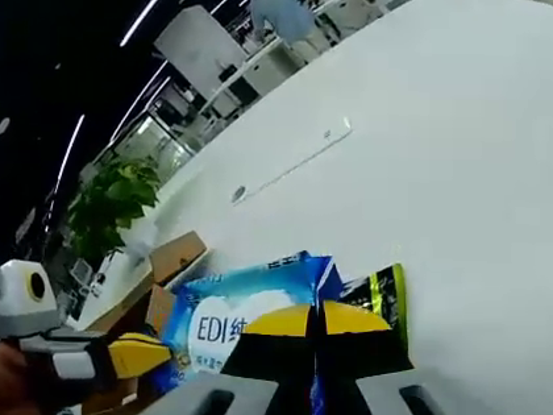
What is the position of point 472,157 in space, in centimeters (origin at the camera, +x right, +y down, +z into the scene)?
(17.9, -4.4, 20.7)

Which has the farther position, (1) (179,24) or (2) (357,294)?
(1) (179,24)

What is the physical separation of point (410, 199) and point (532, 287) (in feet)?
0.471

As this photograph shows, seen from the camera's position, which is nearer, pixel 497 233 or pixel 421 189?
pixel 497 233

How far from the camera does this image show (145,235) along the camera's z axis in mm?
791

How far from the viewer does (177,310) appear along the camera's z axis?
0.697ft

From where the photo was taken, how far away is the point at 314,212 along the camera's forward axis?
33.5 cm

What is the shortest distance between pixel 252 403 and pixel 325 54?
0.929 metres

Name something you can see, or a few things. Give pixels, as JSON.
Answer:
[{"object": "wet wipes pack", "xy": [246, 319]}]

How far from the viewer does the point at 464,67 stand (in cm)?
28.2

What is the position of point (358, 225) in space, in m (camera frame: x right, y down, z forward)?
(0.082, 0.019, 0.268)

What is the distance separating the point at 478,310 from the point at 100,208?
2.675ft

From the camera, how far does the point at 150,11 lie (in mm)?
3267

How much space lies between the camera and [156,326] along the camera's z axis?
272 mm

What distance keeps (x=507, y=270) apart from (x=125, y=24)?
16.095 feet

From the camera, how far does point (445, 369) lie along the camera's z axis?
0.430 feet

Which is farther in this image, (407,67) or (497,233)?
(407,67)

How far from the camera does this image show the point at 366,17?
2170mm
